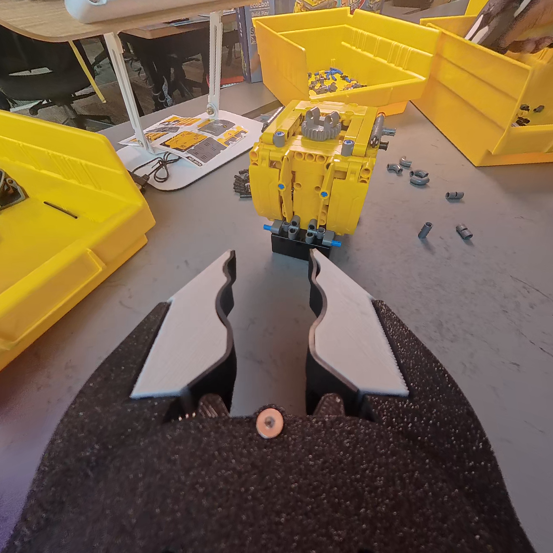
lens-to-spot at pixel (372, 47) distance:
45.0 centimeters
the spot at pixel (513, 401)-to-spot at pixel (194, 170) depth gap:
17.2 centimeters
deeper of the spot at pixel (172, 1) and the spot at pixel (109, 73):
the spot at pixel (109, 73)
